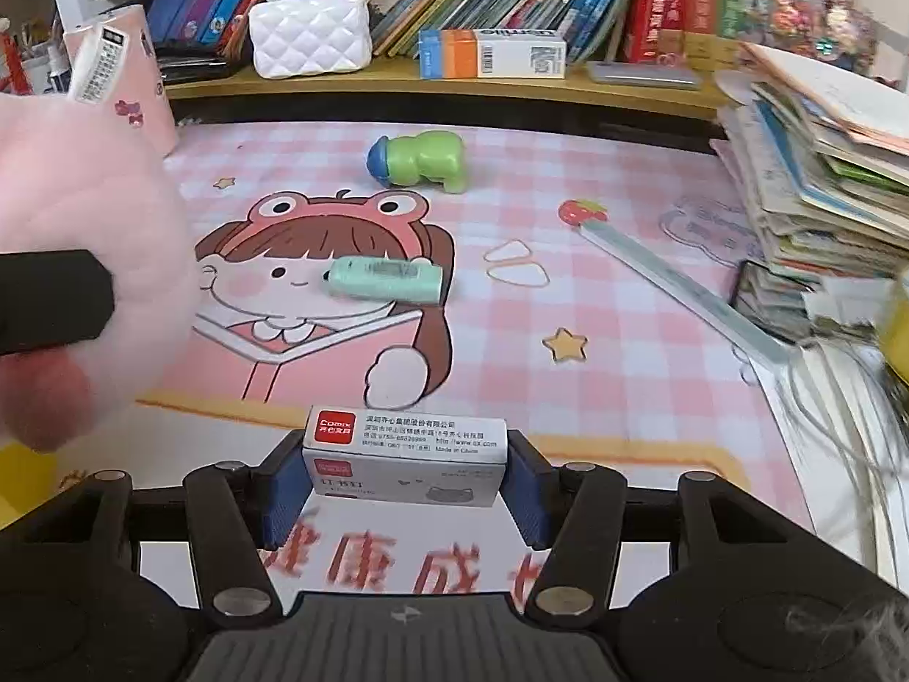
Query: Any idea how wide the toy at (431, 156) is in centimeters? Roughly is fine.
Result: 4 centimeters
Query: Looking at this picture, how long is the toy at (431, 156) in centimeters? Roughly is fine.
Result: 8 centimeters
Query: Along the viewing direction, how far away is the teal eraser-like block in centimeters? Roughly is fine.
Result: 34 centimeters
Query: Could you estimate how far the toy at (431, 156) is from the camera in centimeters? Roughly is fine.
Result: 41 centimeters
